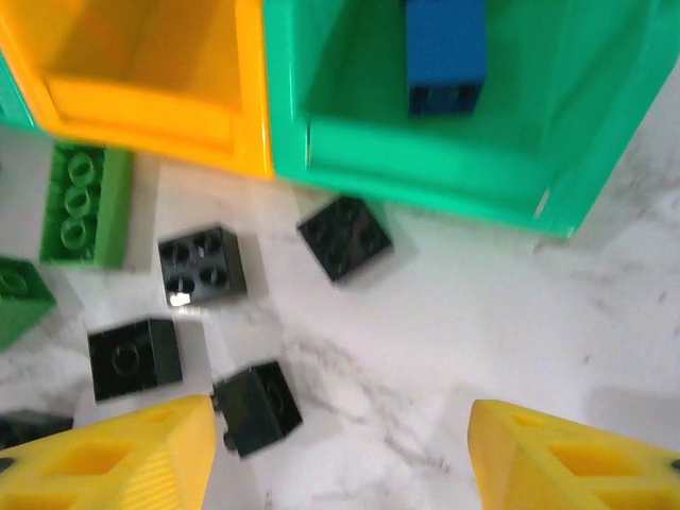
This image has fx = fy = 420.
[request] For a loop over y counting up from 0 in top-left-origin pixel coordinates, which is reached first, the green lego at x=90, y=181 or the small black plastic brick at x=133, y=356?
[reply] the green lego
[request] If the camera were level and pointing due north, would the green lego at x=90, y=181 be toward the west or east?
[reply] west
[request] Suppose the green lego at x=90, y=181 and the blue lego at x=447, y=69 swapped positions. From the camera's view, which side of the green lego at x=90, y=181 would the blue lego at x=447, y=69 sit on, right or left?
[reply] left
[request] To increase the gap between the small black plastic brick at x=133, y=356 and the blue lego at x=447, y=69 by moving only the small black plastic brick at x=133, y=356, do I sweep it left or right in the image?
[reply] left
